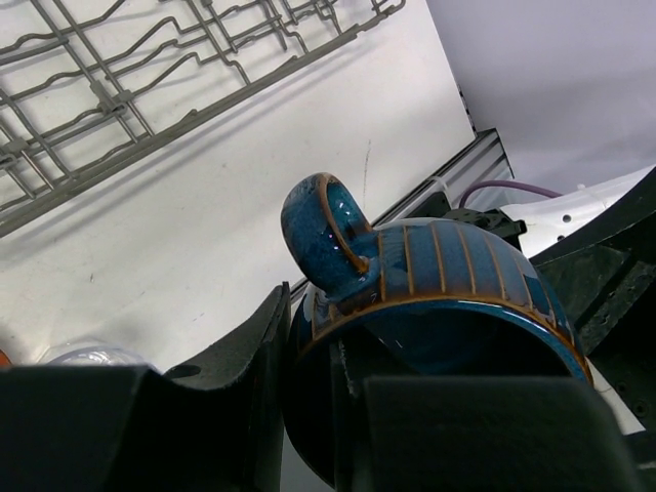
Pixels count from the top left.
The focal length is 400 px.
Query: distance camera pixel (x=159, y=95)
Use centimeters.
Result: 33.9 cm
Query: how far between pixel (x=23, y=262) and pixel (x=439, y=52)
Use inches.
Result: 22.1 in
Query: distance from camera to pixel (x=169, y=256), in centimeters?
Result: 34.1 cm
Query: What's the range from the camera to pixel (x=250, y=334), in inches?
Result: 3.9 in
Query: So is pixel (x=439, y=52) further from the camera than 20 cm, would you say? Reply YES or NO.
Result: YES
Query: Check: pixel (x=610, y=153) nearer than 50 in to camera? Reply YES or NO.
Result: YES
